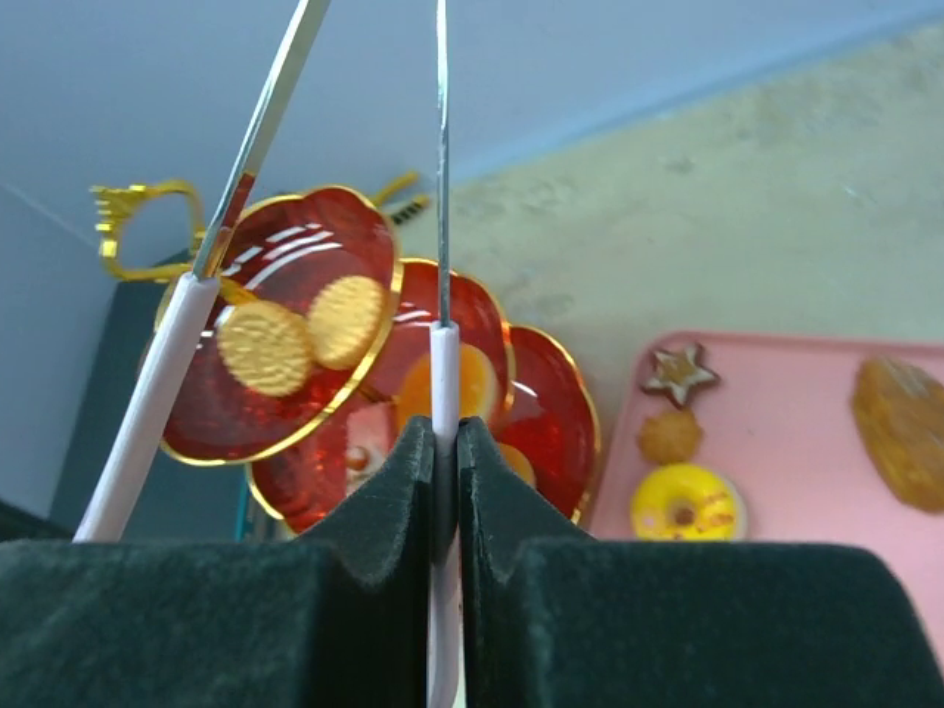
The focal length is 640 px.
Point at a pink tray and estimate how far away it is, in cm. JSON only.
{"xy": [782, 443], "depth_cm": 40.6}
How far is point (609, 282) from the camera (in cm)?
53.0
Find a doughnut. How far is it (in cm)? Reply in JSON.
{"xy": [686, 502], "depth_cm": 39.4}
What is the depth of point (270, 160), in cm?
72.3
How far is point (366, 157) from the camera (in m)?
0.706
